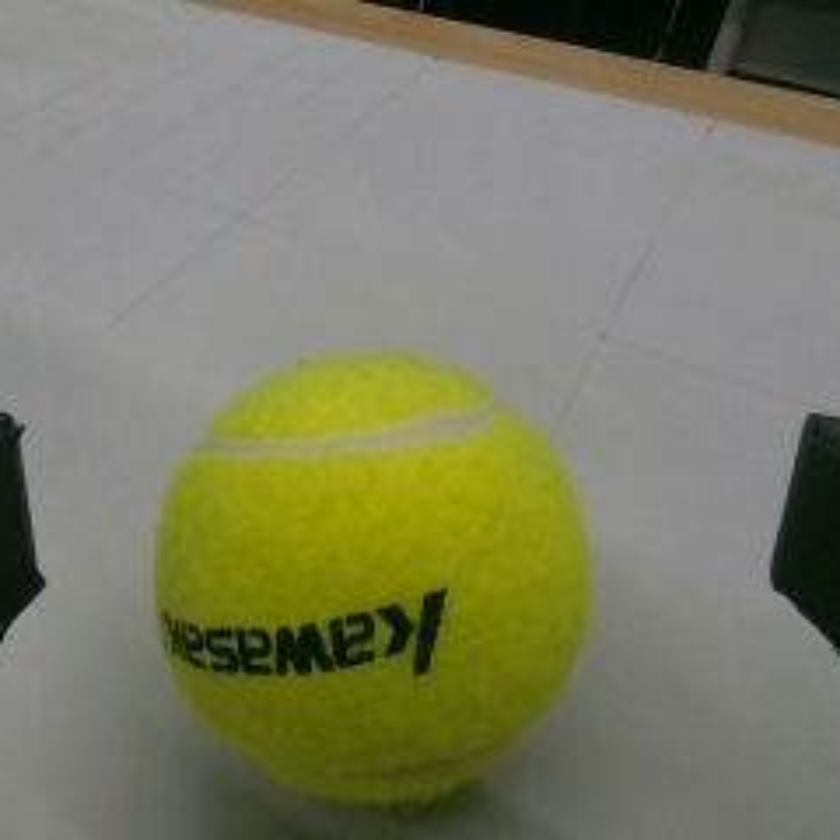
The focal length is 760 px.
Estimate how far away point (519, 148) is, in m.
0.28
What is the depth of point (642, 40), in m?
1.37
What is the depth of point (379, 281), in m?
0.22
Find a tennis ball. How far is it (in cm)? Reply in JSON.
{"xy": [372, 575], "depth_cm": 8.9}
